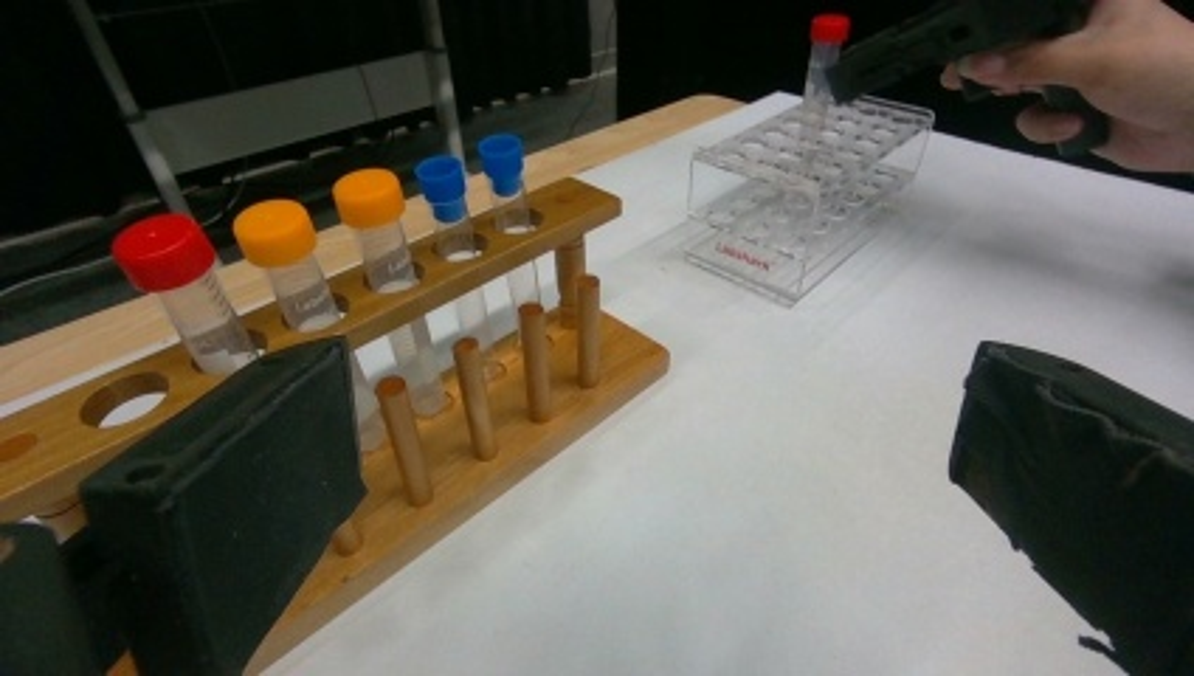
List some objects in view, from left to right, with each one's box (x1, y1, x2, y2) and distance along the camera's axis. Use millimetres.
wooden test tube rack: [0, 177, 670, 670], 273 mm
blue-capped test tube: [234, 200, 386, 451], 176 mm
blue-capped test tube: [332, 169, 448, 417], 193 mm
blue-capped test tube: [414, 155, 504, 377], 211 mm
blue-capped test tube: [479, 132, 541, 310], 228 mm
clear plastic tube rack: [684, 99, 932, 307], 343 mm

